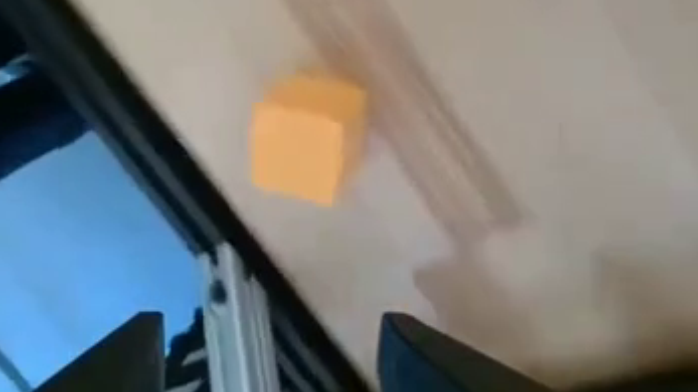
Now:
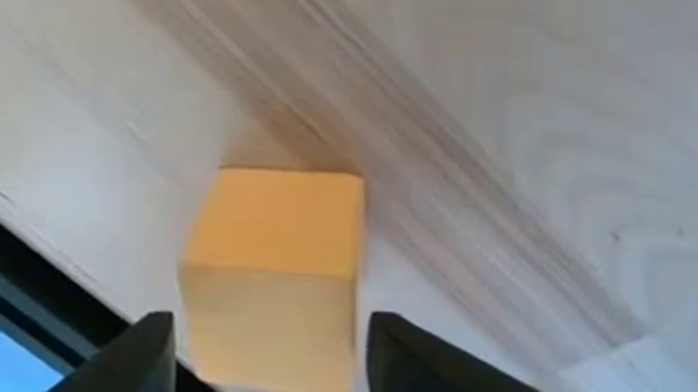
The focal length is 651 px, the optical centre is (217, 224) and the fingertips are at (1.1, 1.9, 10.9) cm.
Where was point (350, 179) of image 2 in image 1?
[362, 91]
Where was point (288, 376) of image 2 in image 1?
[301, 186]
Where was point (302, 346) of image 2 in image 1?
[312, 161]
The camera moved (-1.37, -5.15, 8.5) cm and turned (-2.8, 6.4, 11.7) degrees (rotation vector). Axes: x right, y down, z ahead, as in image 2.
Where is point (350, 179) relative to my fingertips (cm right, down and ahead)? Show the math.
In image 1: (362, 91)
Lens distortion: small
Without the rotation = (362, 91) rotated by (2.8, -6.4, -11.7) degrees = (256, 41)
Disparity in y = 41 - 179 = -138 px
Pixels from centre = 41 - 224 = -183 px
Depth = (focal length * move down - pixels from centre * move ahead) / disparity = (651 * (-5.15) - (-183) * 8.5) / (-138) = (-3352.65 - (-1555.5)) / (-138) = -1797.15 / (-138) = 13.0 cm
Right of the camera = (x - centre x) * depth / focal length = (350 - 217) * 13.0 / 651 = 2.7 cm
Down from the camera = (y - centre y) * depth / focal length = (179 - 224) * 13.0 / 651 = -0.9 cm
Offset = (right, down, depth) - fingertips = (2.7, -0.9, 13.0) - (1.1, 1.9, 10.9) = (1.6, -2.8, 2.1) cm
Between the fingers? no
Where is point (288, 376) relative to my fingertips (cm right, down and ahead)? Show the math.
In image 1: (301, 186)
Lens distortion: small
Without the rotation = (301, 186) rotated by (2.8, -6.4, -11.7) degrees = (216, 146)
Disparity in y = 146 - 376 = -230 px
Pixels from centre = 146 - 224 = -78 px
Depth = (focal length * move down - pixels from centre * move ahead) / disparity = (651 * (-5.15) - (-78) * 8.5) / (-230) = (-3352.65 - (-663)) / (-230) = -2689.65 / (-230) = 11.7 cm
Right of the camera = (x - centre x) * depth / focal length = (288 - 217) * 11.7 / 651 = 1.3 cm
Down from the camera = (y - centre y) * depth / focal length = (376 - 224) * 11.7 / 651 = 2.7 cm
Offset = (right, down, depth) - fingertips = (1.3, 2.7, 11.7) - (1.1, 1.9, 10.9) = (0.2, 0.8, 0.8) cm
Between the fingers? maybe
